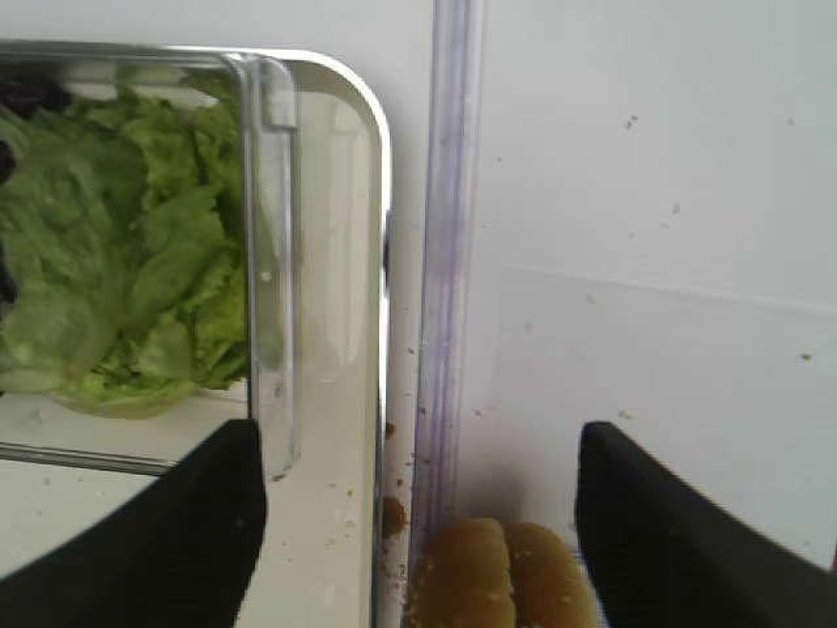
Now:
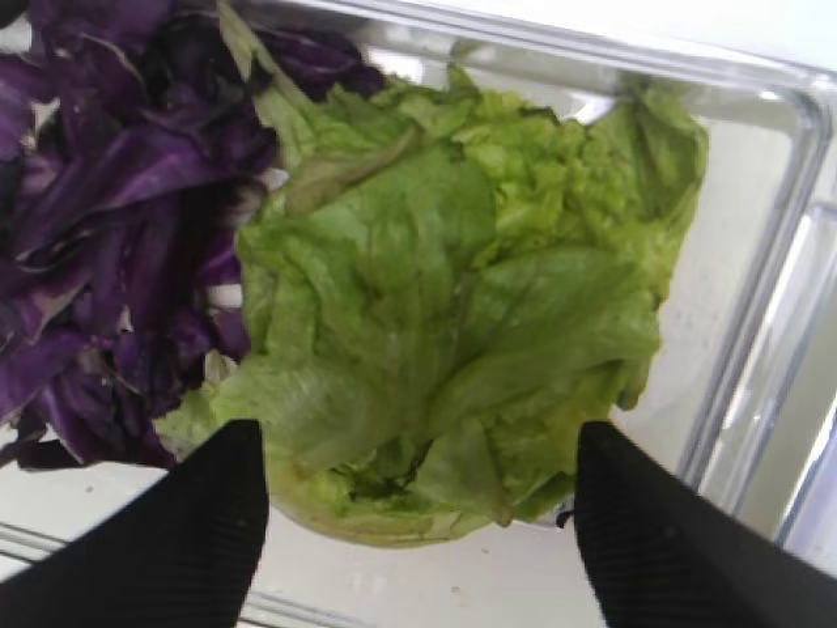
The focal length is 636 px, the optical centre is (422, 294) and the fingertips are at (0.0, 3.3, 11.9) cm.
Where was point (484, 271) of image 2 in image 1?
[151, 211]
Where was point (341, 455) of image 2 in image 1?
[94, 358]
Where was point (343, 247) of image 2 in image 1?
[30, 200]
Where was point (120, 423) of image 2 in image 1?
out of view
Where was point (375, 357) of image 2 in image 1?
[78, 274]
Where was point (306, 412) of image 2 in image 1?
[59, 328]
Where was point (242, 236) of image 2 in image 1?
out of view
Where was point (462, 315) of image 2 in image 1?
[140, 242]
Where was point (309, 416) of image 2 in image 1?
[62, 331]
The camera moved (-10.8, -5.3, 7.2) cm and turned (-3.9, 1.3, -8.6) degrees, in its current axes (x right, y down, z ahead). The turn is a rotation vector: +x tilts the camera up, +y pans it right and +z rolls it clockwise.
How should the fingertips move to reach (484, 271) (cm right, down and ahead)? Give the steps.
Same point in image 1: (151, 211)
Lens distortion: small
Without the rotation = (151, 211) rotated by (3.9, -1.3, 8.6) degrees = (149, 124)
Parallax in x = 149 - 484 = -335 px
Pixels from centre = 149 - 422 = -273 px
Depth = (focal length · move right - pixels from centre · move ahead) / parallax = (636 · (-10.8) - (-273) · 7.2) / (-335) = (-6868.8 - (-1965.6)) / (-335) = -4903.2 / (-335) = 14.6 cm
Right of the camera = (x - centre x) · depth / focal length = (484 - 422) · 14.6 / 636 = 1.4 cm
Down from the camera = (y - centre y) · depth / focal length = (271 - 294) · 14.6 / 636 = -0.5 cm
Offset = (right, down, depth) - fingertips = (1.4, -0.5, 14.6) - (0.0, 3.3, 11.9) = (1.4, -3.8, 2.7) cm
Between the fingers? no
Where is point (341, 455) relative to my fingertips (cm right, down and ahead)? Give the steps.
Same point in image 1: (94, 358)
Lens distortion: small
Without the rotation = (94, 358) rotated by (3.9, -1.3, 8.6) degrees = (73, 264)
Parallax in x = 73 - 341 = -268 px
Pixels from centre = 73 - 422 = -349 px
Depth = (focal length · move right - pixels from centre · move ahead) / parallax = (636 · (-10.8) - (-349) · 7.2) / (-268) = (-6868.8 - (-2512.8)) / (-268) = -4356 / (-268) = 16.3 cm
Right of the camera = (x - centre x) · depth / focal length = (341 - 422) · 16.3 / 636 = -2.1 cm
Down from the camera = (y - centre y) · depth / focal length = (455 - 294) · 16.3 / 636 = 4.1 cm
Offset = (right, down, depth) - fingertips = (-2.1, 4.1, 16.3) - (0.0, 3.3, 11.9) = (-2.1, 0.8, 4.4) cm
Between the fingers? no
